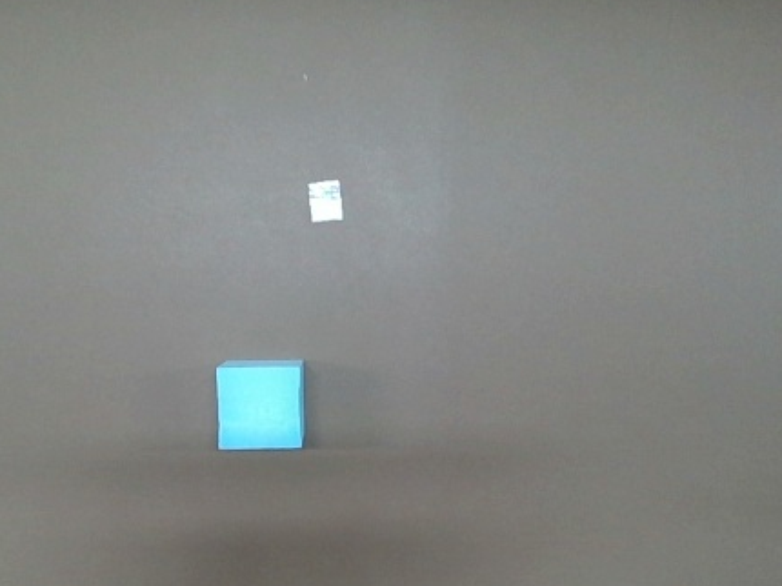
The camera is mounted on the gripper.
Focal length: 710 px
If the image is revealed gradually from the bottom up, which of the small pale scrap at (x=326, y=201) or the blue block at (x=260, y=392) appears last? the small pale scrap
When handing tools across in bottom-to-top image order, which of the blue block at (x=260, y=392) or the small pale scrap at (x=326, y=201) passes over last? the small pale scrap
